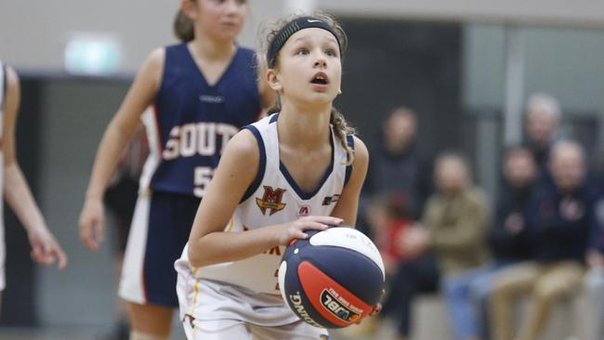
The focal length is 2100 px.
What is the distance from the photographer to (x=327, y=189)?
721cm

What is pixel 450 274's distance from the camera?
57.6ft

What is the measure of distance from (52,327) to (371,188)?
4.09m

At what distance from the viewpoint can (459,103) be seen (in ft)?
69.5

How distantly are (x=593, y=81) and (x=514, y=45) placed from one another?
2.91 feet

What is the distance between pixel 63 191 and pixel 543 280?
619cm

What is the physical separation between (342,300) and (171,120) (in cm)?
260

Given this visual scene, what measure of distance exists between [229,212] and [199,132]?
1.94 meters

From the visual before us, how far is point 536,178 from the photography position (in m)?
16.9

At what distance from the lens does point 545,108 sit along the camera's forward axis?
17.3 meters

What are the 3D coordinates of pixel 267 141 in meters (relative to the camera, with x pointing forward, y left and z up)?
(7.00, 0.12, 0.09)

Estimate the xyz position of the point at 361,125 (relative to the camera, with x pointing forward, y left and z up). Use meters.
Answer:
(20.91, -0.60, 0.44)

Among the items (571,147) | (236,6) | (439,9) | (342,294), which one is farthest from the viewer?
(439,9)

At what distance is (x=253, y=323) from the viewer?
7.25m

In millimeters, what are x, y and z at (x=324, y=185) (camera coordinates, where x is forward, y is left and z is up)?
(7180, -78, -52)

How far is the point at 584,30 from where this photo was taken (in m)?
21.5

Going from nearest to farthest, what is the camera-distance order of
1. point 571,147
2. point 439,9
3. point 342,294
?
point 342,294 < point 571,147 < point 439,9

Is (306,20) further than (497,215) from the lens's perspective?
No

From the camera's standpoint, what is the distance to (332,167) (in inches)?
285

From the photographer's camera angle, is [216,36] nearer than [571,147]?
Yes

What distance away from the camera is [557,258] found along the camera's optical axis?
1599 centimetres

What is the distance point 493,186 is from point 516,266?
4376 millimetres
